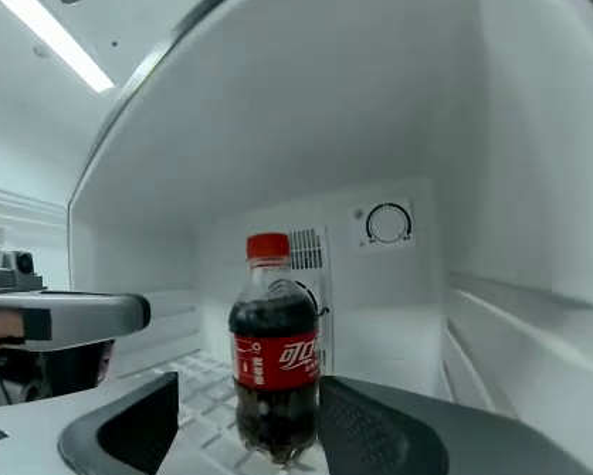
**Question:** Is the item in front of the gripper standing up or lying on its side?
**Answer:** It is standing upright.

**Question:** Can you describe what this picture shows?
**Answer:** A robot gripper reaches around a red-capped bottle of dark soda inside a white, fridge-like compartment with a dial on the back wall.

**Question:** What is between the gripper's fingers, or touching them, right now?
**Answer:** A bottle of dark soda

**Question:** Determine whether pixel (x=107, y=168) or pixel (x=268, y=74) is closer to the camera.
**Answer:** Pixel (x=268, y=74) is closer.

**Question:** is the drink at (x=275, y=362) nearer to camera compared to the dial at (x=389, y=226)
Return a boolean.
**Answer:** true

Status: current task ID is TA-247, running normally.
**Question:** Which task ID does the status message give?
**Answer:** The task ID is TA-247.

